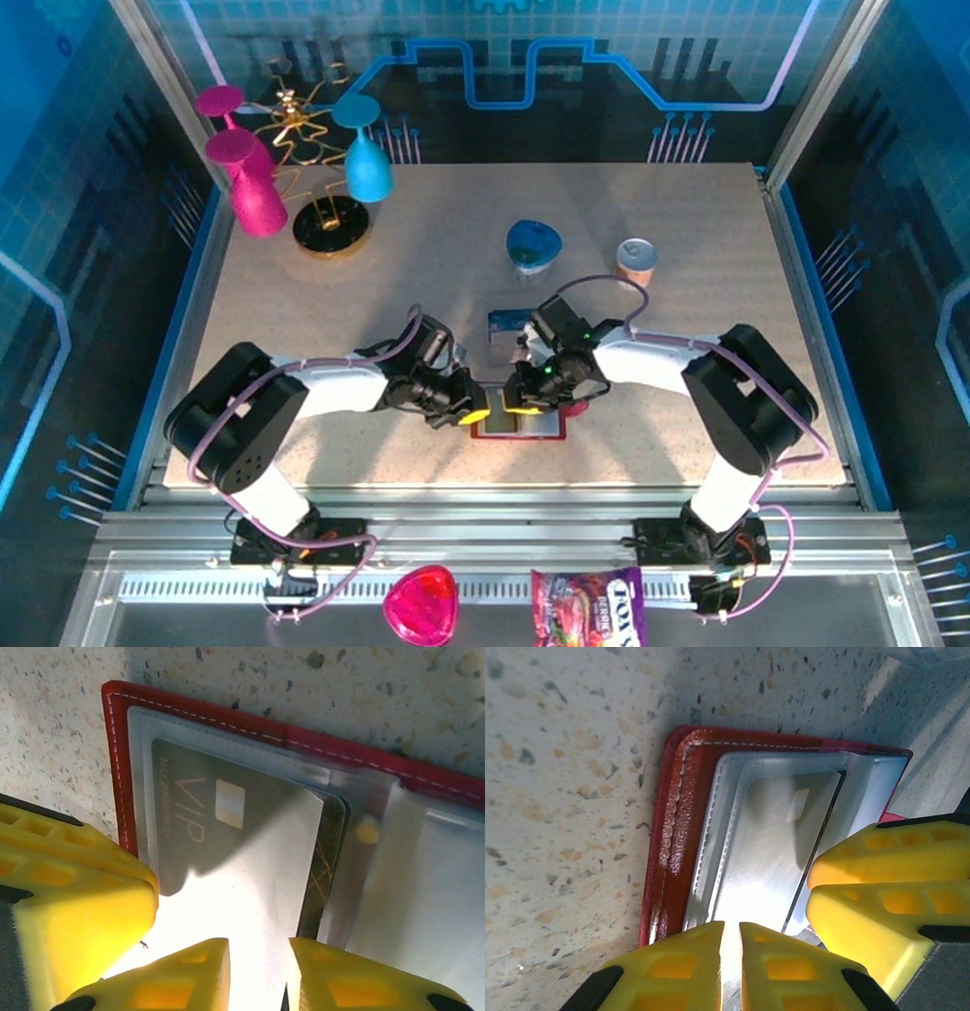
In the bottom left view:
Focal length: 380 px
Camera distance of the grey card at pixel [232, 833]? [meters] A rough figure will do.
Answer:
0.10 m
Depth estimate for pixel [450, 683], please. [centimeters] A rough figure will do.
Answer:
6 cm
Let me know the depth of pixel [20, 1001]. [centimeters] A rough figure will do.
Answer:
9 cm
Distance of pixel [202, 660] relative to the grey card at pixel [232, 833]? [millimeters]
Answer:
43 mm
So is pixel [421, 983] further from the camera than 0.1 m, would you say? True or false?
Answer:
false
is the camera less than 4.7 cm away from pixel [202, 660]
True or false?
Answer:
false
